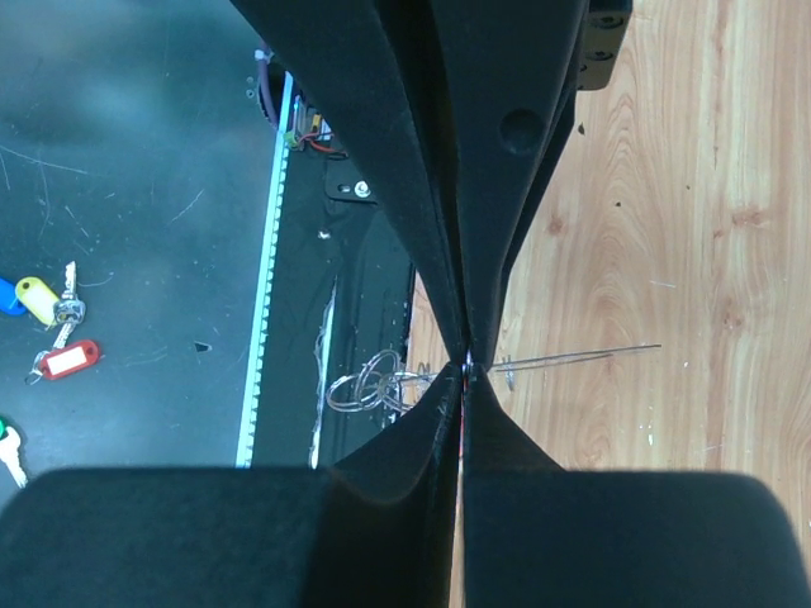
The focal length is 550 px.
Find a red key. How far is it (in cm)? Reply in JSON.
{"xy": [75, 357], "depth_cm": 45.4}
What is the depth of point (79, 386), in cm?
45.8
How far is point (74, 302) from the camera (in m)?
0.461
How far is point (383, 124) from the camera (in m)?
0.091
